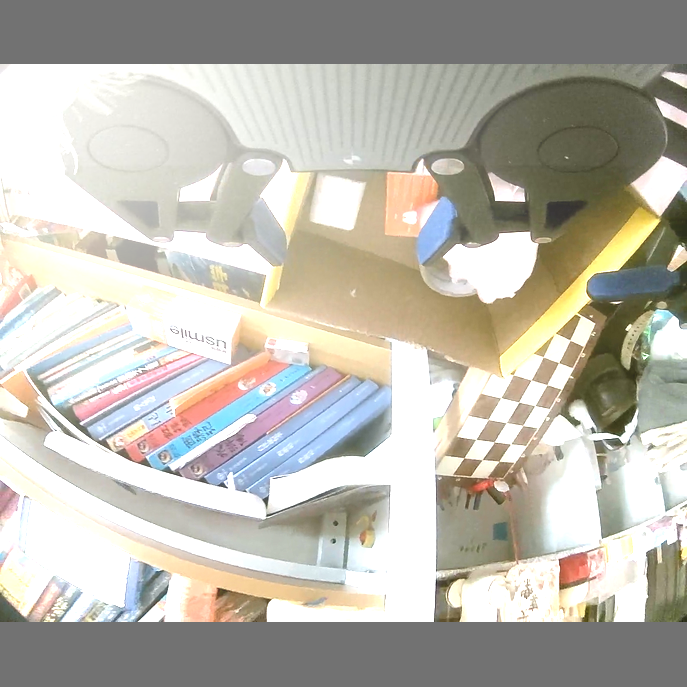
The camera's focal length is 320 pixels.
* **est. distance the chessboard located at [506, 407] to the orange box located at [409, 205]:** 25.7 centimetres.
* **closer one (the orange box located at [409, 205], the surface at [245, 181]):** The surface at [245, 181].
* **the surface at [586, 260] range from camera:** 21.1 centimetres.
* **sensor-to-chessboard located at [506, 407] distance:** 34.6 centimetres.
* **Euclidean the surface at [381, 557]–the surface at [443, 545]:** 28.1 centimetres.
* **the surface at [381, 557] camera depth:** 32.3 centimetres.
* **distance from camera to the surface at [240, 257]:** 35.5 centimetres.
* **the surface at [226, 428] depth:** 33.3 centimetres.
